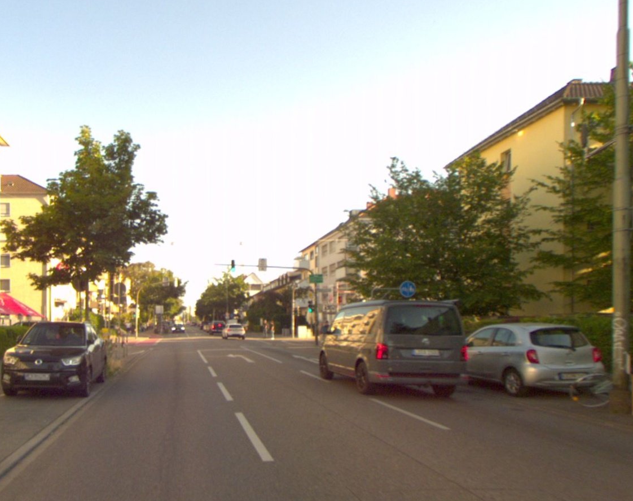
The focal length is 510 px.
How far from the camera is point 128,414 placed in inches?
334

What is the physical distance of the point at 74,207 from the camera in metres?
12.6

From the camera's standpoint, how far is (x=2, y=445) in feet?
19.2

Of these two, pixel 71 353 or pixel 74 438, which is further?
pixel 71 353

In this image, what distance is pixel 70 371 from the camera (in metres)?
8.95

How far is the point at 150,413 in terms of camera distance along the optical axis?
868 centimetres

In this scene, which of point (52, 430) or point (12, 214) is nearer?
point (52, 430)

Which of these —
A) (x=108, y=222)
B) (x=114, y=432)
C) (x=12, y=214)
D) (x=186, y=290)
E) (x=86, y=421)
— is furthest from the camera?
(x=186, y=290)

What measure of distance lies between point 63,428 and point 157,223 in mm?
7750

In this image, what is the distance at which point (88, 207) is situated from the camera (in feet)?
40.7

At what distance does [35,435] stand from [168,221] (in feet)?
34.0

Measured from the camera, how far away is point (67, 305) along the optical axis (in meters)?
55.8

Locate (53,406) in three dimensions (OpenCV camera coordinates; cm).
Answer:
(-530, 298, 878)

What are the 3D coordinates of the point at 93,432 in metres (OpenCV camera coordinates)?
(-3.54, 2.73, 7.00)

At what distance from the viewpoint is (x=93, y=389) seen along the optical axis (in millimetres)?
11337

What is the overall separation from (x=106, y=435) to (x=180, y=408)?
8.06 feet

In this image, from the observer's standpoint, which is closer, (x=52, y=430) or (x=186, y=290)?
(x=52, y=430)

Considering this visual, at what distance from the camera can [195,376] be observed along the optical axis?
575 inches

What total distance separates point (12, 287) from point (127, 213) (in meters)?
45.8

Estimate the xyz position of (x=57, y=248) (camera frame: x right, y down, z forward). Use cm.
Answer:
(-831, -22, 1457)

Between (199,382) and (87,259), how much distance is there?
5024 mm

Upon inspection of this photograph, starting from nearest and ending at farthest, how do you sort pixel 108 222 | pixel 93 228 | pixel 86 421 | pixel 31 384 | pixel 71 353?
1. pixel 86 421
2. pixel 31 384
3. pixel 71 353
4. pixel 108 222
5. pixel 93 228

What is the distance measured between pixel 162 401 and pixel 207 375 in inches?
190
